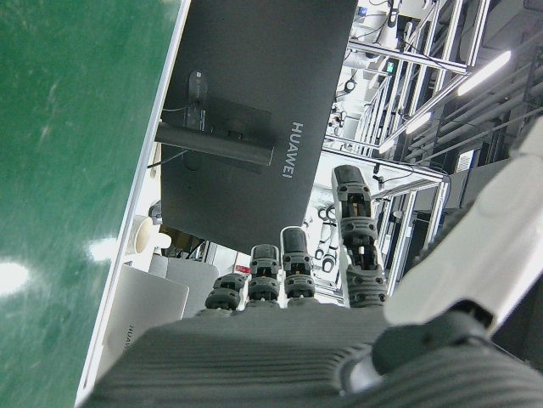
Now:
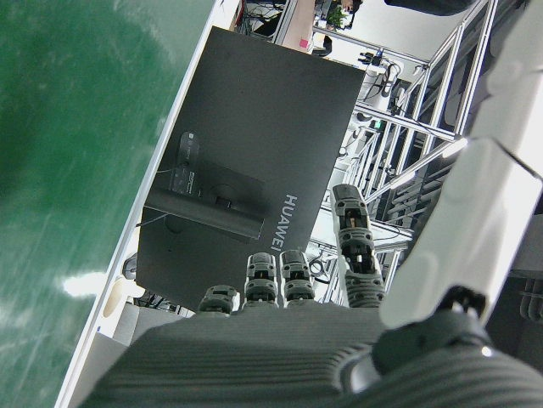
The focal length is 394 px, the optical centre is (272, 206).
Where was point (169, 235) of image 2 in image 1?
[187, 173]
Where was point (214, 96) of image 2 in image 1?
[216, 33]
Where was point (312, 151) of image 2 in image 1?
[314, 77]
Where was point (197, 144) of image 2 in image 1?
[205, 82]
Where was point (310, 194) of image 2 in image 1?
[315, 120]
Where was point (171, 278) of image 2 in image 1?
[194, 214]
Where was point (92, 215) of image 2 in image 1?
[123, 99]
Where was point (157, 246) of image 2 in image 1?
[178, 185]
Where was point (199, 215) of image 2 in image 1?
[213, 147]
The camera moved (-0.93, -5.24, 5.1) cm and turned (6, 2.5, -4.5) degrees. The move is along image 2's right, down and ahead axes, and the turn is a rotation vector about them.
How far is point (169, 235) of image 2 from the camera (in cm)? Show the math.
In image 1: (187, 173)
Lens distortion: small
Without the rotation = (187, 173) rotated by (-6, -2.5, 4.5) degrees = (170, 207)
Parallax in y = 207 − 235 = -28 px
Pixels from centre = 207 − 206 = 1 px
Depth = (focal length × move down − pixels from centre × move ahead) / parallax = (394 × (-5.24) − 1 × 5.1) / (-28) = (-2064.56 − 5.1) / (-28) = -2069.66 / (-28) = 73.9 cm
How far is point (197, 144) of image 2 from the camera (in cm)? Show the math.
In image 1: (205, 82)
Lens distortion: small
Without the rotation = (205, 82) rotated by (-6, -2.5, 4.5) degrees = (197, 120)
Parallax in y = 120 − 144 = -24 px
Pixels from centre = 120 − 206 = -86 px
Depth = (focal length × move down − pixels from centre × move ahead) / parallax = (394 × (-5.24) − (-86) × 5.1) / (-24) = (-2064.56 − (-438.6)) / (-24) = -1625.96 / (-24) = 67.7 cm
